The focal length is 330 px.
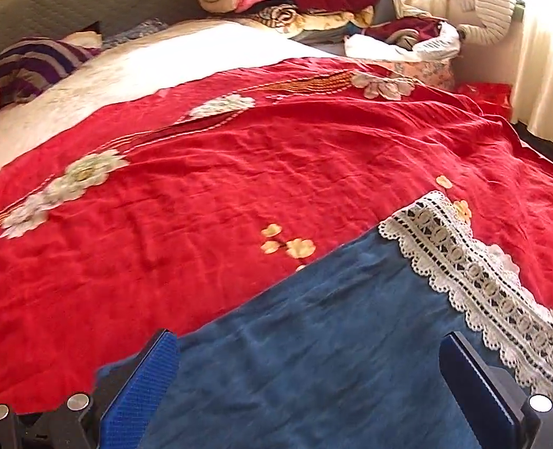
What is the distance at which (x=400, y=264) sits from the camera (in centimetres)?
21.8

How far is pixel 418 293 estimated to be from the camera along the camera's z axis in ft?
0.667

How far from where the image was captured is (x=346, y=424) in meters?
0.152

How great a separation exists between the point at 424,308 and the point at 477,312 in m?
0.042

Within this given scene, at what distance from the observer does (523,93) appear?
107.6 cm

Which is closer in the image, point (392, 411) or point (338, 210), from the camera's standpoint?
point (392, 411)

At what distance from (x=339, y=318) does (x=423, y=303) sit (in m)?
0.060

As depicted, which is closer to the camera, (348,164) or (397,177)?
(397,177)

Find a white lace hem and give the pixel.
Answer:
(481,288)

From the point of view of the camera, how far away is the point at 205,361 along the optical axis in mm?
181

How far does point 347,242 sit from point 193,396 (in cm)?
15.0

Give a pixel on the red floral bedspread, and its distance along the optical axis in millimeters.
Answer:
(206, 193), 323 millimeters

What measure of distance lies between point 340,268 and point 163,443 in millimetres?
161

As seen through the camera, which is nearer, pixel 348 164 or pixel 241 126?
pixel 348 164

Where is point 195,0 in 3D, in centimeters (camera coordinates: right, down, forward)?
(-52.0, -134.8, 157.6)

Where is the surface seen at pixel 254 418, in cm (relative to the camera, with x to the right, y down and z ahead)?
(-1.4, 10.5, 15.5)

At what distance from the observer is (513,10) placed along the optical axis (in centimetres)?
97.8

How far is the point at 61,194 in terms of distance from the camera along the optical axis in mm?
356

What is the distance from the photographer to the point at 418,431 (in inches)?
5.64

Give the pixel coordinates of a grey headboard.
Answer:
(64, 3)
